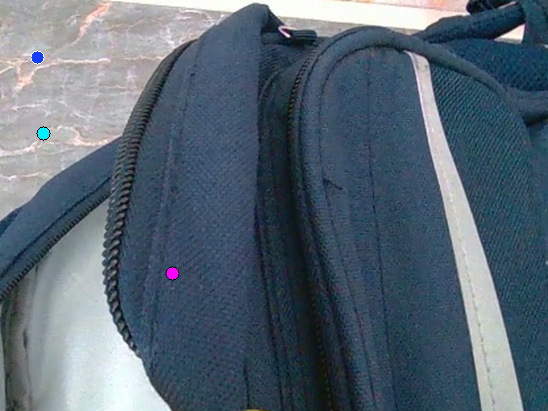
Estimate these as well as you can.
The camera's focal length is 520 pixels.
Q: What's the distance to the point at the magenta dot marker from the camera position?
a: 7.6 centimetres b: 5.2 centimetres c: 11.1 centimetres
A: a: 7.6 centimetres
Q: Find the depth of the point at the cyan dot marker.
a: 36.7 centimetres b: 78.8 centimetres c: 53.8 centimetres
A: a: 36.7 centimetres
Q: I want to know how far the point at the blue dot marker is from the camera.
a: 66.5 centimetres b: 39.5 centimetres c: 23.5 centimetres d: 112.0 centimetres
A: b: 39.5 centimetres
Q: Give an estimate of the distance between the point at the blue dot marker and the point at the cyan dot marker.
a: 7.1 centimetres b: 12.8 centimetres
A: a: 7.1 centimetres
